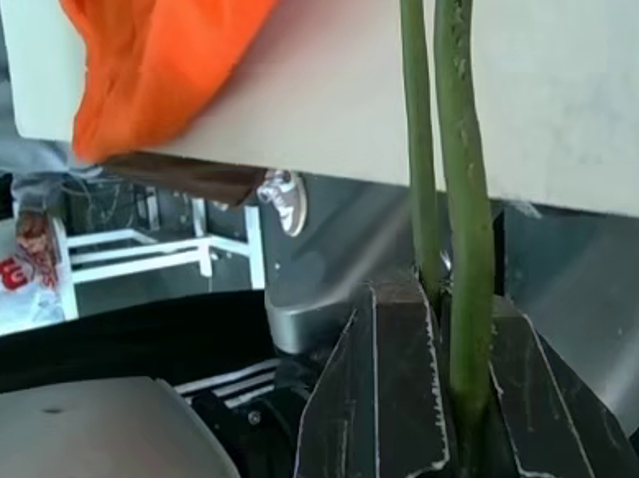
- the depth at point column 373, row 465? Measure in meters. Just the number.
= 0.057
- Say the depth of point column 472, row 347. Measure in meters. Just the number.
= 0.067
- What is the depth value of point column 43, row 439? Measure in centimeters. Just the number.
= 30.9
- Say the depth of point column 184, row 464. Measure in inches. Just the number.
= 12.1
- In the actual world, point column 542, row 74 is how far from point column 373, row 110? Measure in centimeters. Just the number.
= 6.9
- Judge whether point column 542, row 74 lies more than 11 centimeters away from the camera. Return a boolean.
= True
